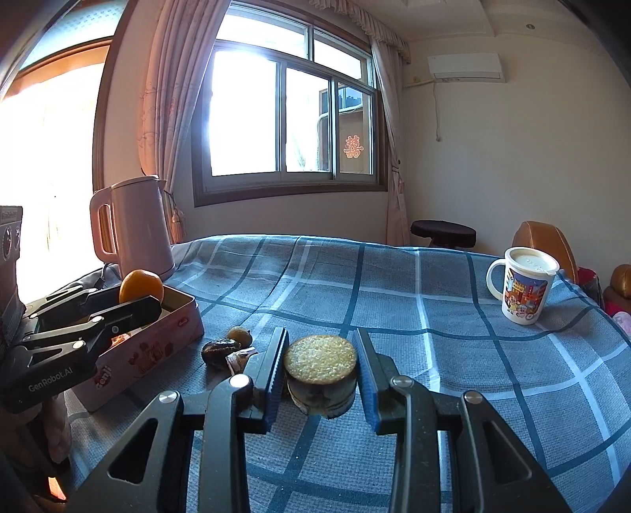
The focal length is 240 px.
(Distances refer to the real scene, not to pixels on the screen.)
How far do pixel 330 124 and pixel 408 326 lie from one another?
186.7cm

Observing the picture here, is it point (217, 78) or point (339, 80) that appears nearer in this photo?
point (217, 78)

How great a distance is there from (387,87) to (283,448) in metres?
2.516

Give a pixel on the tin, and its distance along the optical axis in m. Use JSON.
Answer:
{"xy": [158, 347], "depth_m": 0.218}

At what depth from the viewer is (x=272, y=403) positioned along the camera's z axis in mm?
74

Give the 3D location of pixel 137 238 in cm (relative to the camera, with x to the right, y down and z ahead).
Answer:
(-37.5, -7.0, 39.6)

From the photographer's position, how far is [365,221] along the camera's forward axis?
2.151 m

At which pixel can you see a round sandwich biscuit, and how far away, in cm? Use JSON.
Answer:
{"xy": [320, 363], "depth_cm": 9.7}

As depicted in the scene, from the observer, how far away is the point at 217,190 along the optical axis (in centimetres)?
120.9

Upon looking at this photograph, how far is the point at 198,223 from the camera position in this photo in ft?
3.762

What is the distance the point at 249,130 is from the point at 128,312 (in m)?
1.513

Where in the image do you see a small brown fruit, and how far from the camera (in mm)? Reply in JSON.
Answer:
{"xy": [241, 336], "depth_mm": 254}

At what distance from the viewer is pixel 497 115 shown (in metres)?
1.417

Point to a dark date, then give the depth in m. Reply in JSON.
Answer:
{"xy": [219, 351], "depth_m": 0.214}

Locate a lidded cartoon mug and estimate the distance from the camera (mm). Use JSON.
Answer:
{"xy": [525, 288], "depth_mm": 247}

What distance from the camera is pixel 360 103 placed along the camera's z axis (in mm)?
1901

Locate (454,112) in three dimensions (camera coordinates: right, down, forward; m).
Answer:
(1.336, -1.568, 1.723)

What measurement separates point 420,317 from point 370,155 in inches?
86.23

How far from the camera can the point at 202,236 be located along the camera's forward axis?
118.2 centimetres

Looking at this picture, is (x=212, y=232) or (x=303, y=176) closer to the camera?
(x=212, y=232)

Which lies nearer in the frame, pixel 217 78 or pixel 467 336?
pixel 467 336

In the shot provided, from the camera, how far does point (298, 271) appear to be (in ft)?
1.424
